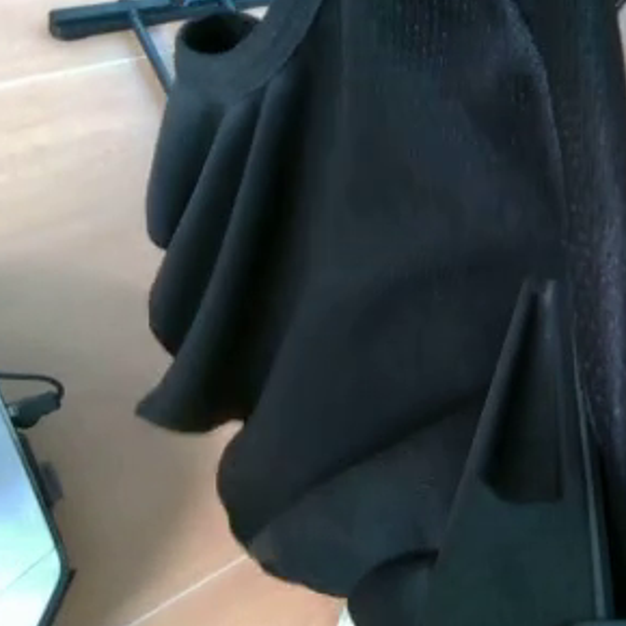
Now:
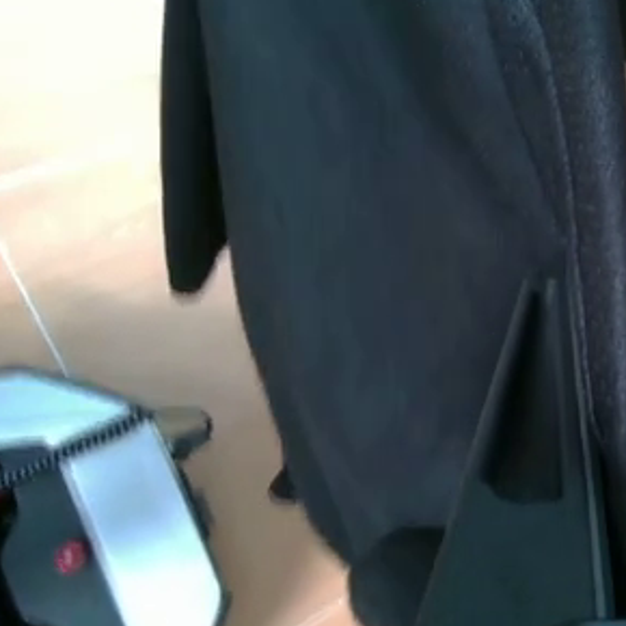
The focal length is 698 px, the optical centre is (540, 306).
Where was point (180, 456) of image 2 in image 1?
[23, 424]
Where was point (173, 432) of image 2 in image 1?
[17, 399]
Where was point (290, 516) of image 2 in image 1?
[150, 494]
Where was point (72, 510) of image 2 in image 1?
out of view
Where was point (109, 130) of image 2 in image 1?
out of view
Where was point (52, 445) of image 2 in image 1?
out of view
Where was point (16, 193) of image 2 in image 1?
out of view
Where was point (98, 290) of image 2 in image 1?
out of view
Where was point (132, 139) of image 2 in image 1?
out of view
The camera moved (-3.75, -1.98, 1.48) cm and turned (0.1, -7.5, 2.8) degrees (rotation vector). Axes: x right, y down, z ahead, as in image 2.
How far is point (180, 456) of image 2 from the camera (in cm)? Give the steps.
Same point in image 1: (23, 424)
Lens distortion: too large to triangulate
Estimated depth ≈ 83.0 cm
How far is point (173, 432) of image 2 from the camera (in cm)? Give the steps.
Same point in image 1: (17, 399)
Lens distortion: too large to triangulate
Estimated depth ≈ 81.3 cm
